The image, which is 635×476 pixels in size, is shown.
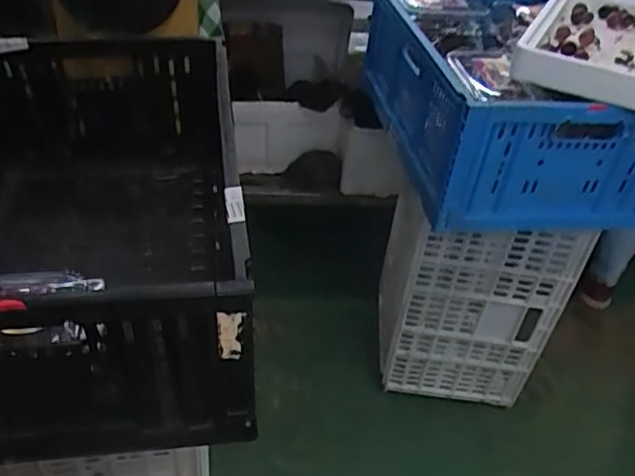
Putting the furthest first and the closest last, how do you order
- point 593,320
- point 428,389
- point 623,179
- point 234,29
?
point 234,29 → point 593,320 → point 428,389 → point 623,179

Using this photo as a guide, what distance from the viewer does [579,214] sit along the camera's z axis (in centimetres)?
108.2

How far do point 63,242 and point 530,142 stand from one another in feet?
2.42

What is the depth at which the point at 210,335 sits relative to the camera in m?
0.54

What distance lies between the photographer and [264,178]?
2.02m

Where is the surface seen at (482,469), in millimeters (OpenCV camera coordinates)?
(381, 534, 1354)

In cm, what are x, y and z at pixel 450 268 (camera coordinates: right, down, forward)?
(28.1, 6.8, 128.3)

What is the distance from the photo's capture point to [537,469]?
1370mm

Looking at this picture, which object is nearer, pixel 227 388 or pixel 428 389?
pixel 227 388

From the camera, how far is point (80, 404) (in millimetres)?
587

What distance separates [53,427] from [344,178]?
4.734 ft

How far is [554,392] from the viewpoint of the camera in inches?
62.69

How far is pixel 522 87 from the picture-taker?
3.384 feet

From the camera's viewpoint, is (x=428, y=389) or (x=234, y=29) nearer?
(x=428, y=389)

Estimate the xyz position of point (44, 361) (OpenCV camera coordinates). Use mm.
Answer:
(-251, 114, 541)

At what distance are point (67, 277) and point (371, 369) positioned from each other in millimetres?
1049

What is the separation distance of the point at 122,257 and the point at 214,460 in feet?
1.99

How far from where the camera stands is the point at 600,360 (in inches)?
68.63

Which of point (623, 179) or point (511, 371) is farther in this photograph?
point (511, 371)

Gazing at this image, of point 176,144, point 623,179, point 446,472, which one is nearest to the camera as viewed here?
point 623,179

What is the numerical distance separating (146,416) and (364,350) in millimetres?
1085

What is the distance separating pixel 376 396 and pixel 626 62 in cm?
90.9

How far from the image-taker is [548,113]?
3.080ft
